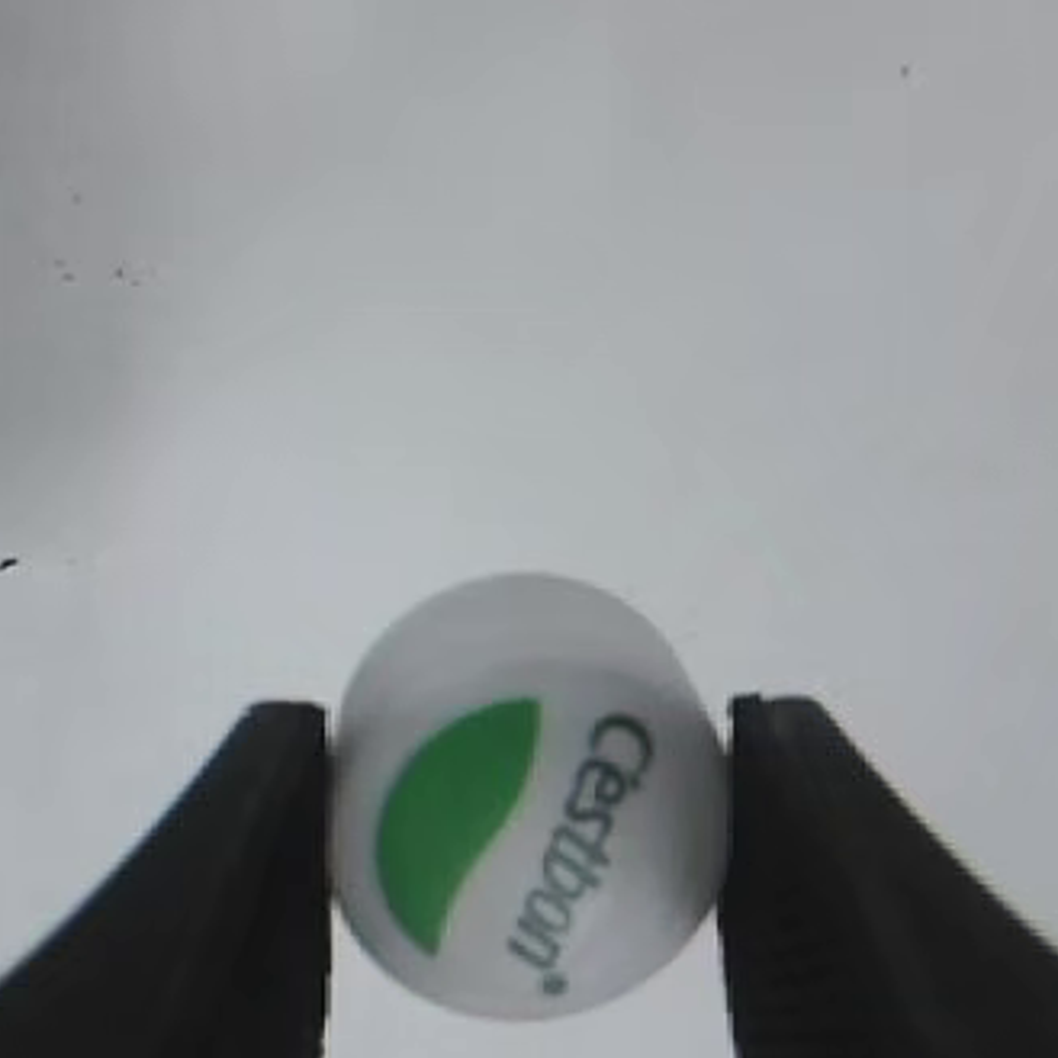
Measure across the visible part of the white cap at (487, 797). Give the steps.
Actual span ≈ 2.8 cm
Opposite edges: (332, 797), (728, 797)
Span in the image = 728 - 332 = 396 px
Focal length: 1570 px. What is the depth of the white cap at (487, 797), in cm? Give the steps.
Depth = focal length × actual span / span in the image = 1570 × 2.8 / 396 = 11.1 cm
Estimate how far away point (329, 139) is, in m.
0.29
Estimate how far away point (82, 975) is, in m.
0.08
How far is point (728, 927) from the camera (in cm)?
11.5
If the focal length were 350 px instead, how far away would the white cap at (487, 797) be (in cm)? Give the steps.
Depth = focal length × actual span / span in the image = 350 × 2.8 / 396 = 2.5 cm
